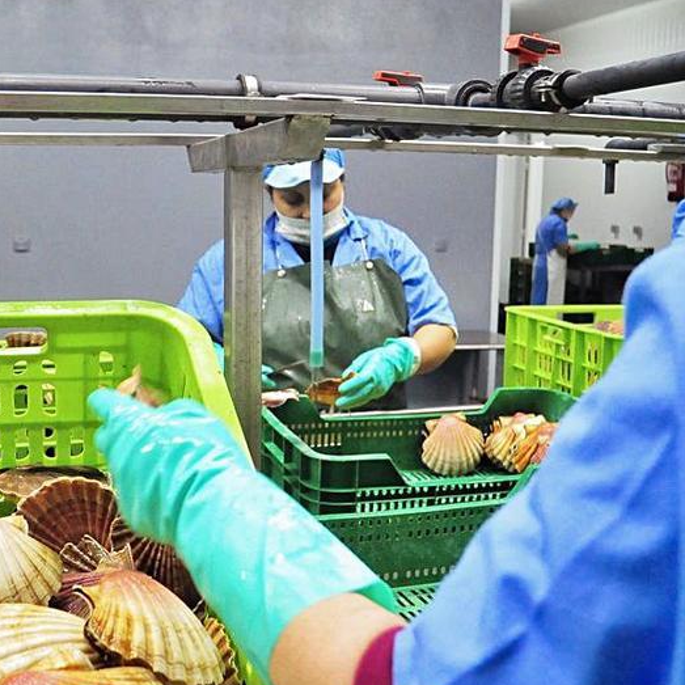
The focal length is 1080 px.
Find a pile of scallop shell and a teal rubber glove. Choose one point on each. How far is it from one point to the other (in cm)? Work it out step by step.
Pile of scallop shell: at (499, 443), depth ≈ 171.3 cm
Teal rubber glove: at (224, 520), depth ≈ 84.5 cm
Offset in the image plane ≈ 40.2 cm
Depth offset = 171.3 - 84.5 = 86.8 cm
Distance = sqrt(offset in the image plane^2 + depth offset^2) = sqrt(40.2^2 + 86.8^2) = 95.7 cm
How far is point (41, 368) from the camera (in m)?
1.260
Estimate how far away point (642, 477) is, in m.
0.626
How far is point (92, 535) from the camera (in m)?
1.225
